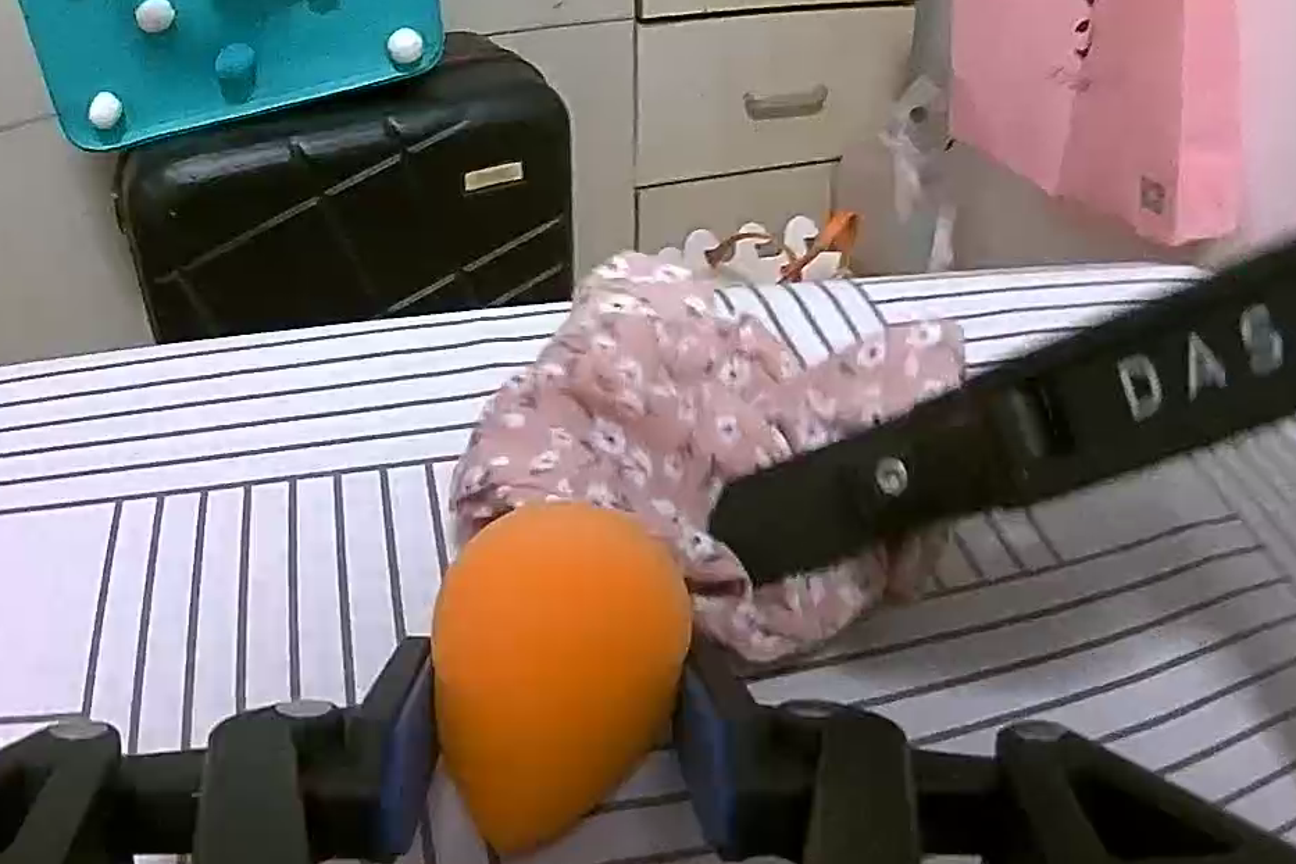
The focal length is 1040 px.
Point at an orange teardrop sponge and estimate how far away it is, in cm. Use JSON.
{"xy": [557, 661], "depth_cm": 13.5}
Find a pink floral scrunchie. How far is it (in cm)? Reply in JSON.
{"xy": [717, 425], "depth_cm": 17.8}
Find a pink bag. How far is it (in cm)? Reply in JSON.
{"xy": [1099, 50], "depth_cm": 71.1}
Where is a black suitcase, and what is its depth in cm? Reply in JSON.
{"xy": [349, 189], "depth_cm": 74.7}
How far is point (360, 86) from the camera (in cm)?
74.3
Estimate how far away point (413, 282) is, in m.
0.808
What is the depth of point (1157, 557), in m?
0.201
